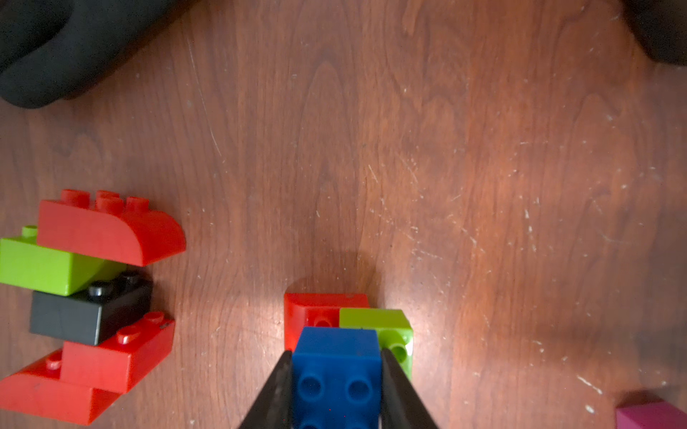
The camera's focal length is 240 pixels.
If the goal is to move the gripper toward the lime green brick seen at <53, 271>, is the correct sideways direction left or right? Left.
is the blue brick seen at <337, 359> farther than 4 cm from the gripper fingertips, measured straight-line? No.
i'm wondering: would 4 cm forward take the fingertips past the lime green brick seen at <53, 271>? Yes.
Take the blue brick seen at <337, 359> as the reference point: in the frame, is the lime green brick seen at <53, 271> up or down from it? Up.
